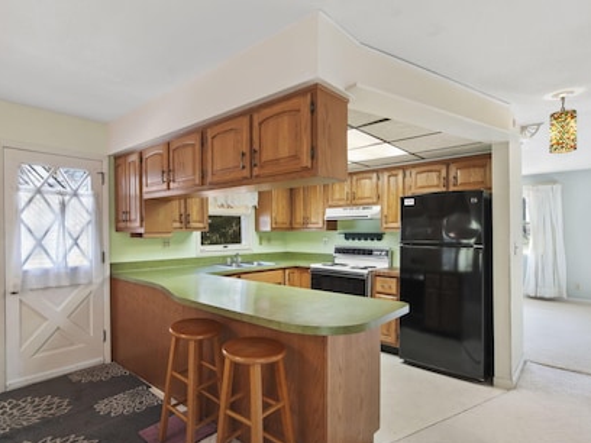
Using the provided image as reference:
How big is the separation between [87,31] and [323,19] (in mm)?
1270

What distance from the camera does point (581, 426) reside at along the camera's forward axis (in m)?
2.74

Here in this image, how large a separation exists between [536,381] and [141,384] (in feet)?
11.6

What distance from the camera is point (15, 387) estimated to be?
2.62 metres

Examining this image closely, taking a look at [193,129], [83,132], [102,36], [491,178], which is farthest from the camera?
[491,178]

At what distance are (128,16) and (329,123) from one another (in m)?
1.19

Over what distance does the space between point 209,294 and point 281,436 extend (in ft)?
3.15

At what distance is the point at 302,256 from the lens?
556cm

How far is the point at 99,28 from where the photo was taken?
184 centimetres

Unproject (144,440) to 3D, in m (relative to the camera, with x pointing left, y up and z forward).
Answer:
(0.97, -1.40, 2.08)

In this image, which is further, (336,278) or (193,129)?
(336,278)

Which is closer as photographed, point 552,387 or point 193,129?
point 193,129

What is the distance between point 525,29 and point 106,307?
380 centimetres

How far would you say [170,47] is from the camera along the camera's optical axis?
82.2 inches

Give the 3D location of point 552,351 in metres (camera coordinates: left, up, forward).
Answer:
(-2.80, -1.47, 4.44)

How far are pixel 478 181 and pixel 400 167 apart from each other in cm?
83

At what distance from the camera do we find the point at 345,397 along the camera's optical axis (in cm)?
192

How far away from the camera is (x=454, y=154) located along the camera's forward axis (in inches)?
164

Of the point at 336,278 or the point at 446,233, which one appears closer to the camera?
the point at 446,233

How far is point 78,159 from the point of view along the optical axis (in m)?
3.17

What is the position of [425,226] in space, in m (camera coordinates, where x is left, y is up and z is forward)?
(-1.22, -0.06, 3.75)

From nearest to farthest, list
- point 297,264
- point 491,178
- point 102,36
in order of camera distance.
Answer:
1. point 102,36
2. point 491,178
3. point 297,264

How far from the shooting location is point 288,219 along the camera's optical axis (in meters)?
5.23
